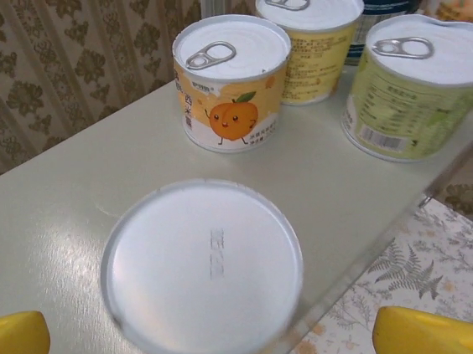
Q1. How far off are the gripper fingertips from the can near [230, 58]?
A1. 6.4 inches.

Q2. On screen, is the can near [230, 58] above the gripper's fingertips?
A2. Yes.

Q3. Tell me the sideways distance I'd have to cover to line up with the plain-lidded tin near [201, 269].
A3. 0.1 inches to the left.

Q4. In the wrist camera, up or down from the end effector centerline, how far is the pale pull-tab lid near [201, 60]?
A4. 2.6 inches up.

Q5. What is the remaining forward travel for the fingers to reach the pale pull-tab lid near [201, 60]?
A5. 5.9 inches.

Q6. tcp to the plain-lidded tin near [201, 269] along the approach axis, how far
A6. 1.1 inches.

